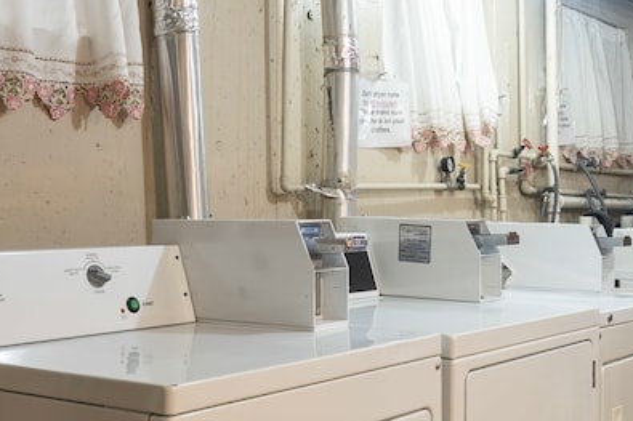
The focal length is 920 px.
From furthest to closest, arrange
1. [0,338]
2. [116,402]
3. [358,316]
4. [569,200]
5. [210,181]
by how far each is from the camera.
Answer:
[569,200] → [210,181] → [358,316] → [0,338] → [116,402]

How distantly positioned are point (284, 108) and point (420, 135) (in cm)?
79

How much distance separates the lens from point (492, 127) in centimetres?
389

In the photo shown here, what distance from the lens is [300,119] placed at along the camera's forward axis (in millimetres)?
3019

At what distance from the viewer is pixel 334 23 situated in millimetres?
2926

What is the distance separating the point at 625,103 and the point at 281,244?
12.2ft

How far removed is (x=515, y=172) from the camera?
13.4 ft

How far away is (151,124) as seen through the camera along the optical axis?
2.55 meters

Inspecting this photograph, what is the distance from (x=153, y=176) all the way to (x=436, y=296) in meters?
0.84

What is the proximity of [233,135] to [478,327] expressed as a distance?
3.84 ft

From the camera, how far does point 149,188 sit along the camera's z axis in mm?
2541

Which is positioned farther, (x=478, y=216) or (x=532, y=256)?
(x=478, y=216)

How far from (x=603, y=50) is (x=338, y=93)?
8.32 feet

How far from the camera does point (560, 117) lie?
14.5 ft

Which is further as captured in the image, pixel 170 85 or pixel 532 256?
pixel 532 256

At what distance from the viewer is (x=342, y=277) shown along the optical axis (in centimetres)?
195

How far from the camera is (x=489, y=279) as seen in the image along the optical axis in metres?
2.46

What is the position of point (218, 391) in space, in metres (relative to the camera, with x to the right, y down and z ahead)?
(-0.14, 0.26, 1.33)

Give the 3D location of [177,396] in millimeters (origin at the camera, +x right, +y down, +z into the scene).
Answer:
(-190, 255, 1270)

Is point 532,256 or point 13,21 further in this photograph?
point 532,256

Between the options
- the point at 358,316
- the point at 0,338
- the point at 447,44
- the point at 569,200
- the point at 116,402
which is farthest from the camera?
the point at 569,200

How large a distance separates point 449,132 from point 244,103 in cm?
112

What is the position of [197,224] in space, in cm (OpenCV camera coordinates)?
(-26, 3, 204)
